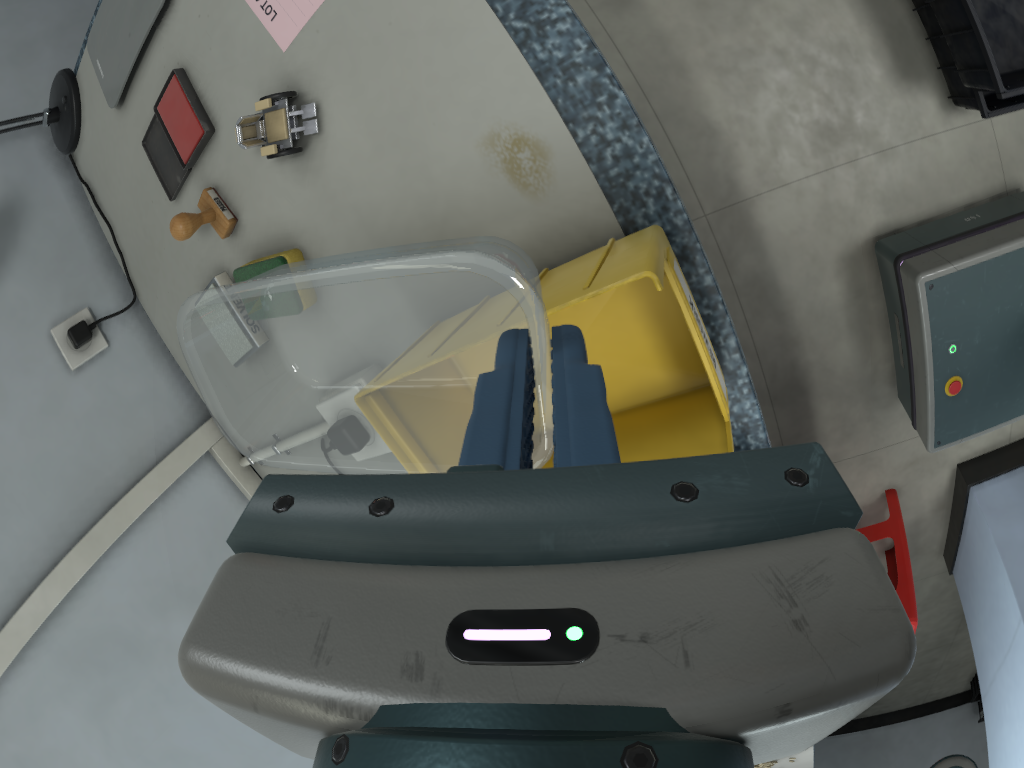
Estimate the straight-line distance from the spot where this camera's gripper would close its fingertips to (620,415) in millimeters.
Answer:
251

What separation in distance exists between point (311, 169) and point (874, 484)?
1565 millimetres

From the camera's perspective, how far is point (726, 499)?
6.5cm

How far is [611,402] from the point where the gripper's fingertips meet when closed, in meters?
0.251

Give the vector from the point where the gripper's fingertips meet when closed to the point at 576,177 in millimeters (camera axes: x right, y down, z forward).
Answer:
(36, -140, 146)

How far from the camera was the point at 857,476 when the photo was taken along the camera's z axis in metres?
1.081

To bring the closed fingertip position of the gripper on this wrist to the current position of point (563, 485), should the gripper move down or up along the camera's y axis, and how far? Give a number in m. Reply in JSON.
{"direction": "down", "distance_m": 0.028}

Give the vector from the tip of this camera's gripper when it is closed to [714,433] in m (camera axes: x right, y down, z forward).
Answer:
(0.135, 0.047, 0.144)

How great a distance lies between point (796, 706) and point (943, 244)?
1021mm

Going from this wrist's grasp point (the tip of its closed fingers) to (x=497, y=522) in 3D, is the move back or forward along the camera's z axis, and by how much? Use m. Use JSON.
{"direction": "back", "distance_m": 0.094}

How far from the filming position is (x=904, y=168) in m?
0.654

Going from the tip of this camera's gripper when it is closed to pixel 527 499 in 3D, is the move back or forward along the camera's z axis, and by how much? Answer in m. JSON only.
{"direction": "back", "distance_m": 0.091}

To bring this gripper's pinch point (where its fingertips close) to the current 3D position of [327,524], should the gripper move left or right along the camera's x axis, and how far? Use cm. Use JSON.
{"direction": "left", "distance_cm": 4.2}

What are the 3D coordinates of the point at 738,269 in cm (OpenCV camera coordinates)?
(51.8, -26.2, 93.6)

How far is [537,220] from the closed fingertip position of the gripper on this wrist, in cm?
20.9

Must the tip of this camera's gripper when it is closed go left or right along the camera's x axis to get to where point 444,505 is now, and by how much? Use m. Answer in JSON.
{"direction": "left", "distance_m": 0.022}

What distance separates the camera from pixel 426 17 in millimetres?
269

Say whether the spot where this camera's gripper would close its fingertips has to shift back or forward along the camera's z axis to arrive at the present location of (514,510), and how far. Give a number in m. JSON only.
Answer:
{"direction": "back", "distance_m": 0.093}

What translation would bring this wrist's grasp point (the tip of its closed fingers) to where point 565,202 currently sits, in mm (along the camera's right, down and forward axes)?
(29, -124, 160)

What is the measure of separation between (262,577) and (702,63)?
41.22 inches
